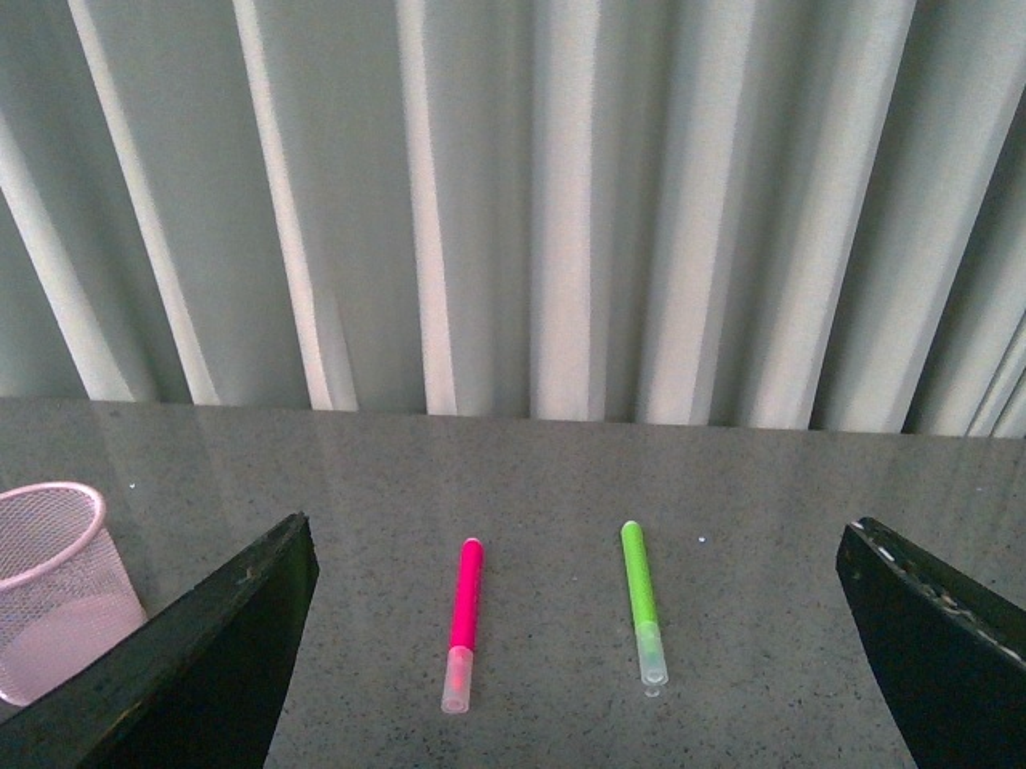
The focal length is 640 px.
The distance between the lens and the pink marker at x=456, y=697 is 36.3 cm.
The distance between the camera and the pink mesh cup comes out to 33.1 cm.
